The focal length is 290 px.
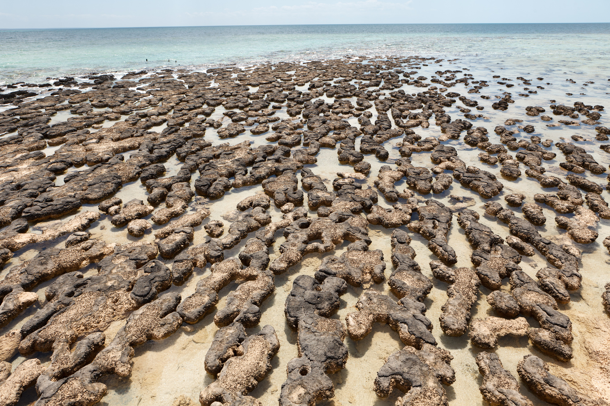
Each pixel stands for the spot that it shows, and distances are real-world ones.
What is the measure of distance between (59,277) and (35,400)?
1.86 meters

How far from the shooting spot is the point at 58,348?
10.8 ft

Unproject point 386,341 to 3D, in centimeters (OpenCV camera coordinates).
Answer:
(98, 167, 350)

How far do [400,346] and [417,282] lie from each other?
38.6 inches

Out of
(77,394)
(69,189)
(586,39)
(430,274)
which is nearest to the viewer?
(77,394)

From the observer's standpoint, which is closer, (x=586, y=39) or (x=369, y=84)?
(x=369, y=84)

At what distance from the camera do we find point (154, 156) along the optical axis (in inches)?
310

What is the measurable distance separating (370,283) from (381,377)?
4.78 feet

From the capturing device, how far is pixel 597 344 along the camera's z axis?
3.35 meters

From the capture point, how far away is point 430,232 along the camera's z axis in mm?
5031

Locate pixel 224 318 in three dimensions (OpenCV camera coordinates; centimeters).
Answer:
(-100, 145, 362)

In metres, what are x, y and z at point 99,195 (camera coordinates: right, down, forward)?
(-4.41, -0.16, 6.23)

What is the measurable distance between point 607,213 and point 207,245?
23.9 feet

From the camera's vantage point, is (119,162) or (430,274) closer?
(430,274)

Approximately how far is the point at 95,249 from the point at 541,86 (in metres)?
20.4

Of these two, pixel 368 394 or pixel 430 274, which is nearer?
pixel 368 394

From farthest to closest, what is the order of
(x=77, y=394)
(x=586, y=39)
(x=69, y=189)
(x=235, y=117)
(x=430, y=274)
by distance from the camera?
(x=586, y=39), (x=235, y=117), (x=69, y=189), (x=430, y=274), (x=77, y=394)

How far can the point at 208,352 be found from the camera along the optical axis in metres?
3.22

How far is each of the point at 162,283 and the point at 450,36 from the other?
76467 mm

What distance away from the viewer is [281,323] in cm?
373

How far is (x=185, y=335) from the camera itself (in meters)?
3.58

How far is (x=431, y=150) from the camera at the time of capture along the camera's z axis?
825 centimetres

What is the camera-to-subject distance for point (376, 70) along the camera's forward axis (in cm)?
2089
